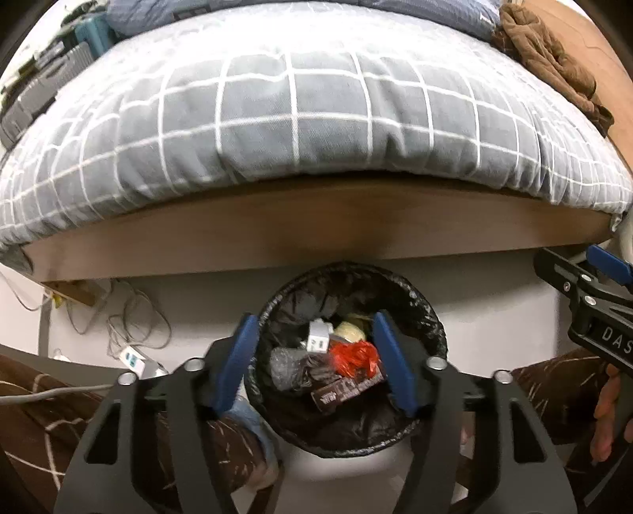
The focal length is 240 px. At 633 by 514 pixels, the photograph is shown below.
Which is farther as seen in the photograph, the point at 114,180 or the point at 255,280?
the point at 255,280

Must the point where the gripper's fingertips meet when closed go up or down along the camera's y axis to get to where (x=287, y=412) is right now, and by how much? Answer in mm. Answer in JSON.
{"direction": "down", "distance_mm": 188}

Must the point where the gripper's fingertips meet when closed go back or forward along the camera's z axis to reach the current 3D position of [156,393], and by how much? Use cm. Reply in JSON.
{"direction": "back", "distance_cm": 7.0}

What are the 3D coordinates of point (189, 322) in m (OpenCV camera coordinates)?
(-0.322, 0.163, 0.558)

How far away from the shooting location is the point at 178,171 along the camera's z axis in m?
0.144

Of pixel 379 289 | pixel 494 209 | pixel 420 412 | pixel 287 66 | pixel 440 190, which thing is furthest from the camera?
pixel 379 289

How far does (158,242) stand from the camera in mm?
253

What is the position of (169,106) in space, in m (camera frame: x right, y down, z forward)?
(-0.101, -0.106, 0.122)

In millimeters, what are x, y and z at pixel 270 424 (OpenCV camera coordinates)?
(-58, 214, 261)

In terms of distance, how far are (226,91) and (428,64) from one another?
15.9 centimetres

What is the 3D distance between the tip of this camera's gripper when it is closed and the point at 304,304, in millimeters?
275

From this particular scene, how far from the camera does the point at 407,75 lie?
0.130 meters

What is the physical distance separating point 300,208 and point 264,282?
1.333 ft

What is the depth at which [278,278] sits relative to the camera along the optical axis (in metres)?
0.607

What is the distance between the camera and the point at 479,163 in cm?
15.2

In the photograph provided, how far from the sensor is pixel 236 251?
298 millimetres

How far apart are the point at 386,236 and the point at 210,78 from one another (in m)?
0.256

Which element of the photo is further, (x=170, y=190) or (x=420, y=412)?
(x=170, y=190)

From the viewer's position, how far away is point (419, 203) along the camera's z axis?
9.09 inches

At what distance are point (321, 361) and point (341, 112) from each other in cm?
39.7

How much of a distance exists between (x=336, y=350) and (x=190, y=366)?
0.410 metres

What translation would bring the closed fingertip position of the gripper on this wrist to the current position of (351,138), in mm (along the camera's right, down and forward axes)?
(24, -112, 11)

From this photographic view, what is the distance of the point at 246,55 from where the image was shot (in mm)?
130

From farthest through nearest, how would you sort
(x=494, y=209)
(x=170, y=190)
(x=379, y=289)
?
1. (x=379, y=289)
2. (x=494, y=209)
3. (x=170, y=190)

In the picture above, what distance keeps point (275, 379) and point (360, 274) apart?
0.689 feet

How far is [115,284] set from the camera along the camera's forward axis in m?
0.587

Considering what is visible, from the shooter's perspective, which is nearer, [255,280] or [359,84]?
[359,84]
